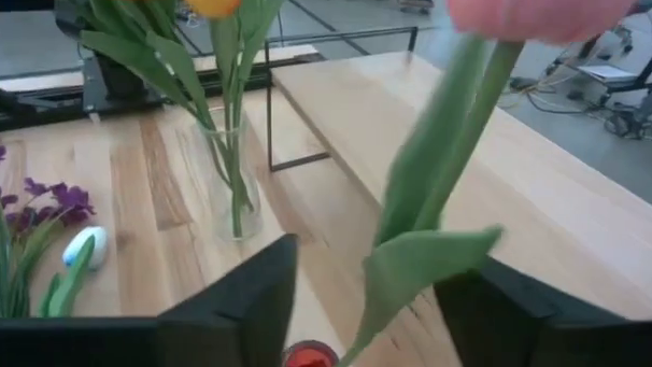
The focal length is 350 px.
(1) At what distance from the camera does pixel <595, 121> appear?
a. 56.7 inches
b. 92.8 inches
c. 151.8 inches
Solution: b
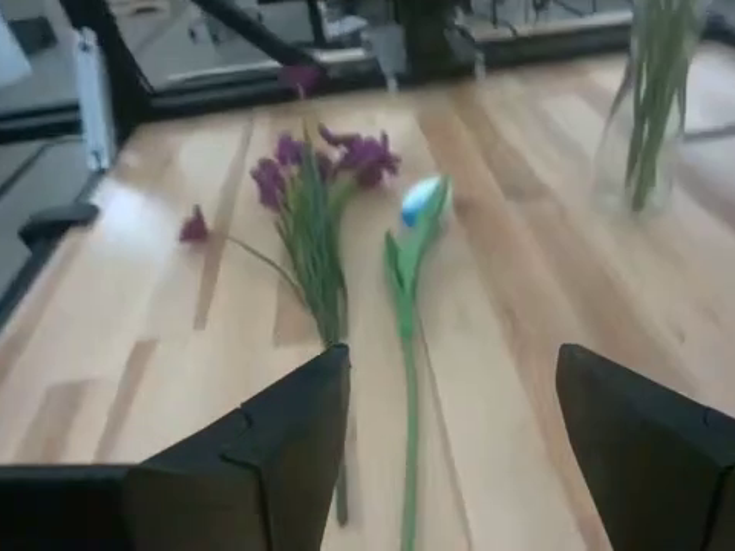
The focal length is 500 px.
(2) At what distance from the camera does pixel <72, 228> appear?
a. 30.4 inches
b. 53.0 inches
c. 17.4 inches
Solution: c
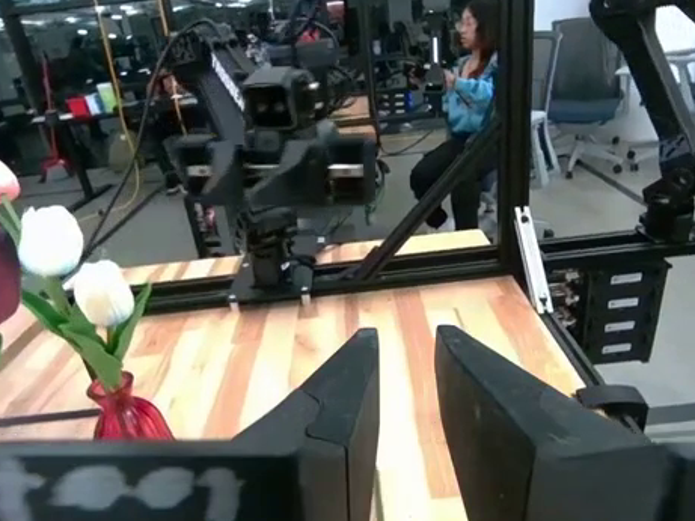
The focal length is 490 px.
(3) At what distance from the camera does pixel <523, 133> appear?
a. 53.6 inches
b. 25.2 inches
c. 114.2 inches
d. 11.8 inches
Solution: b
